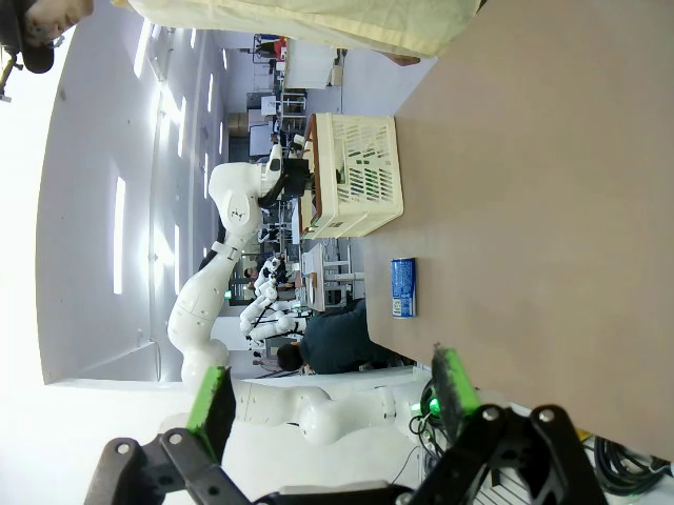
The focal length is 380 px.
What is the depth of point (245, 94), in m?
5.192
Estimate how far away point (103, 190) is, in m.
2.657
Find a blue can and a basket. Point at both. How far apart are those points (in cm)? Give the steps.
Blue can: at (403, 267), depth ≈ 81.1 cm
Basket: at (350, 152), depth ≈ 85.4 cm
Difference in the image plane ≈ 29.0 cm
Depth difference = 85.4 − 81.1 = 4.3 cm
Straight-line distance = √(difference in the image plane² + depth difference²) = √(29.0² + 4.3²) = 29.3 cm
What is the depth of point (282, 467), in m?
1.516
